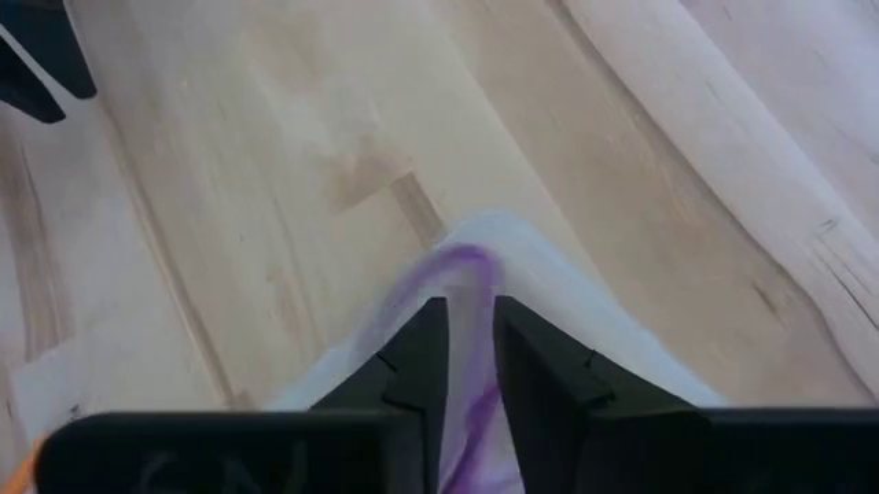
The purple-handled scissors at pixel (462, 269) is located 2.9 inches from the end effector's fingertips.
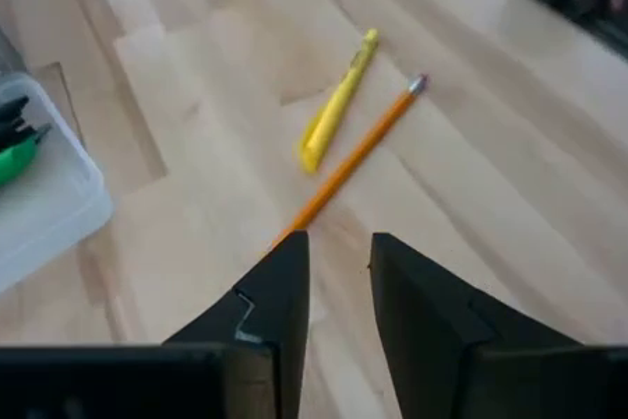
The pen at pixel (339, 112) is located 8.4 inches from the end effector's fingertips.
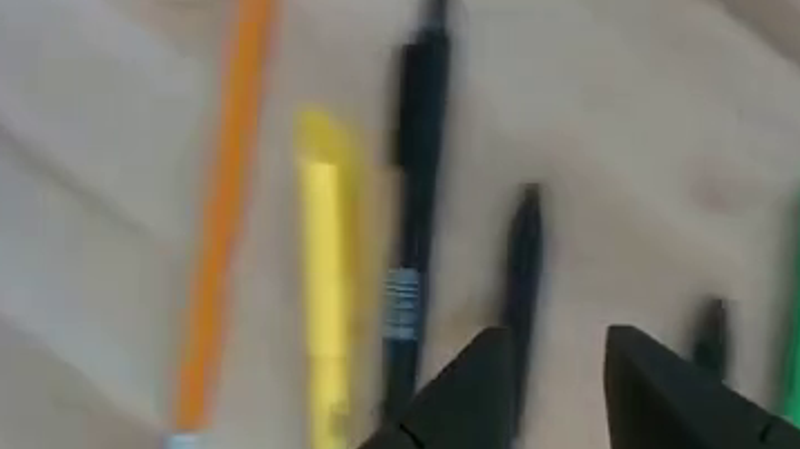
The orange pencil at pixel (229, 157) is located 4.5 inches from the end effector's fingertips.
